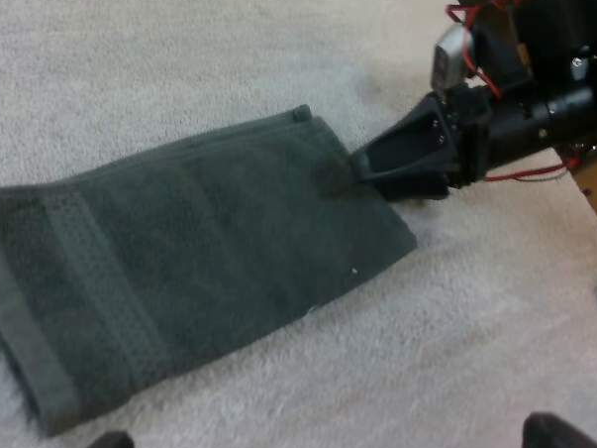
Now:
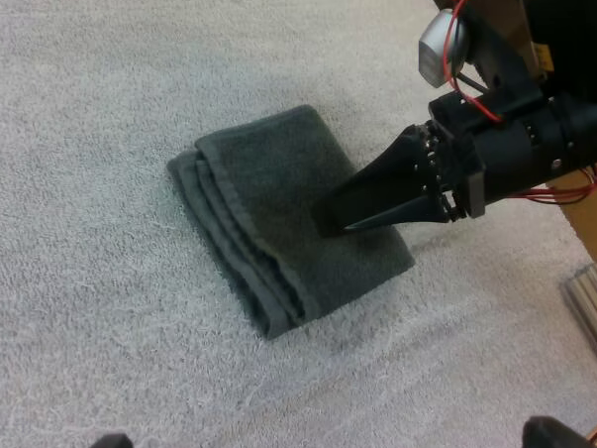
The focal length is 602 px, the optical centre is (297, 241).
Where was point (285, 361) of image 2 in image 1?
[316, 369]
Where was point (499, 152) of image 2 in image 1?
moved
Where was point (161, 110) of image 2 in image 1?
[192, 123]
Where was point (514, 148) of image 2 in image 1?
moved
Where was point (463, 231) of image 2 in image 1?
[495, 237]
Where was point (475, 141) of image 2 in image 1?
moved
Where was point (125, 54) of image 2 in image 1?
[156, 68]
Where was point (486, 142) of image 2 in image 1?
moved
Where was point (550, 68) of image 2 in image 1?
moved
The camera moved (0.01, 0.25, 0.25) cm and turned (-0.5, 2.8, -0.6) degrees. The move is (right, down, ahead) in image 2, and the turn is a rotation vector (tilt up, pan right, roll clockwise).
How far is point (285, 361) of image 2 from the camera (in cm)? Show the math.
Same point in image 1: (316, 369)
Lens distortion: small
Corrected for the turn = (316, 369) rotated by (0.5, -2.8, 0.6) degrees = (285, 364)
Parallax in y = 364 − 361 = 3 px, too small to triangulate
Depth by eye ≈ 37.4 cm
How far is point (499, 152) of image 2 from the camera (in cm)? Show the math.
Same point in image 1: it moved, so can't triangulate
Depth by eye ≈ 30.8 cm
